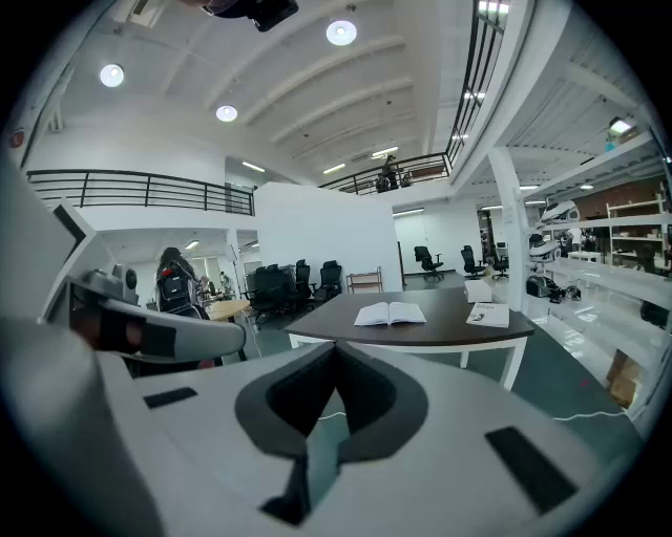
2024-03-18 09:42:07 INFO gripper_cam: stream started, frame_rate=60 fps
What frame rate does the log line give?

60 fps

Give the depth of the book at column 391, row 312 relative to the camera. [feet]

3 ft

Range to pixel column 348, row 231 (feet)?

12 ft

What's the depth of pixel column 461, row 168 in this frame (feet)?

9 ft

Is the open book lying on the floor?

No, the open book is not on the floor.

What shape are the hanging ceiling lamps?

The hanging ceiling lamps look round.

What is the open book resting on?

The open book is on the dark-topped table.

